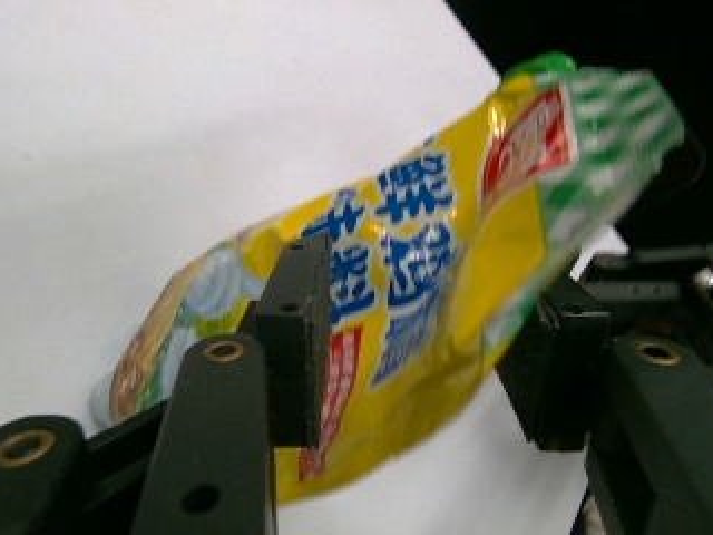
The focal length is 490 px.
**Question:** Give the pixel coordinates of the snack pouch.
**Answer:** 422,268

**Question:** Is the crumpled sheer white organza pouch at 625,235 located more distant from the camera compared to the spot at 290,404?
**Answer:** Not found

